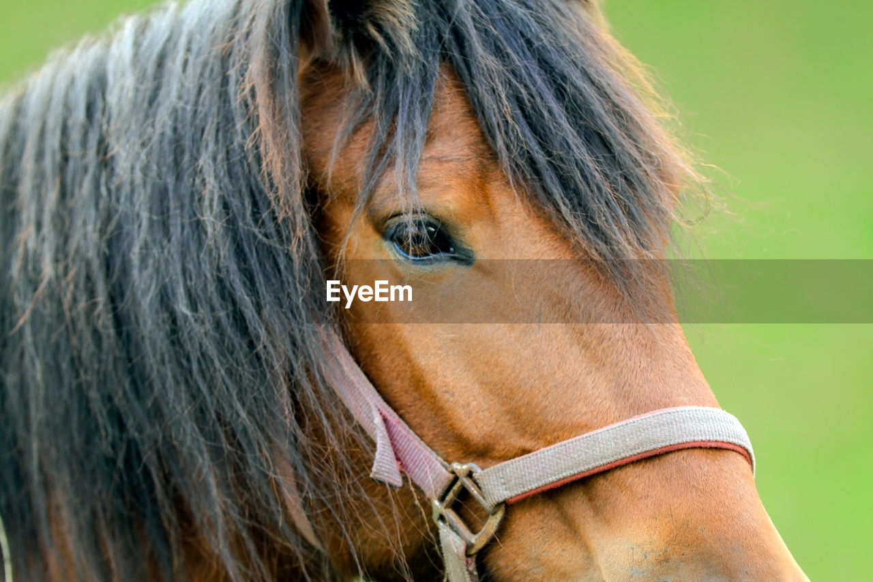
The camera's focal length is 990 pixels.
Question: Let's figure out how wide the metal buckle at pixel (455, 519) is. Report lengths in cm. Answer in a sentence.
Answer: The estimated width of the metal buckle at pixel (455, 519) is 4.1 cm.

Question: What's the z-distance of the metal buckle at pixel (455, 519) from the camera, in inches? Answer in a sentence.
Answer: The camera sees the metal buckle at pixel (455, 519) at a depth of 22.8 in.

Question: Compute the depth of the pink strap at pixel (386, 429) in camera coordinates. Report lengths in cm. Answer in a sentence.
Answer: The distance between the lens and the pink strap at pixel (386, 429) is 58.3 cm.

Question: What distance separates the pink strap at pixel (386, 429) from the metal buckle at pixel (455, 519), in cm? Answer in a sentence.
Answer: The straight-line distance between the pink strap at pixel (386, 429) and the metal buckle at pixel (455, 519) is 6.6 cm.

